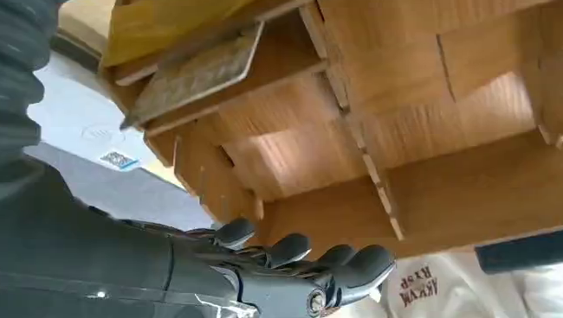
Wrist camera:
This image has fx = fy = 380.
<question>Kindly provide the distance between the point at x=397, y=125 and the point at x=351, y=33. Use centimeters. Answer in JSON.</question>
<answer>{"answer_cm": 8.3}</answer>
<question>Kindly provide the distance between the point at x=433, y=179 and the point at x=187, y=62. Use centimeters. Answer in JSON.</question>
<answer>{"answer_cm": 17.4}</answer>
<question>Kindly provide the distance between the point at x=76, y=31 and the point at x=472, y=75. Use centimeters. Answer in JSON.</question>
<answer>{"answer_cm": 24.0}</answer>
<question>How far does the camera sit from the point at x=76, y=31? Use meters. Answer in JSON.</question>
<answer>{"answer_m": 0.240}</answer>
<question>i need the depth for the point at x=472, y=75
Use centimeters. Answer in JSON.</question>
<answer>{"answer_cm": 19.9}</answer>
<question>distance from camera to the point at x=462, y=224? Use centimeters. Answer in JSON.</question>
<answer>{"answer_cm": 22.6}</answer>
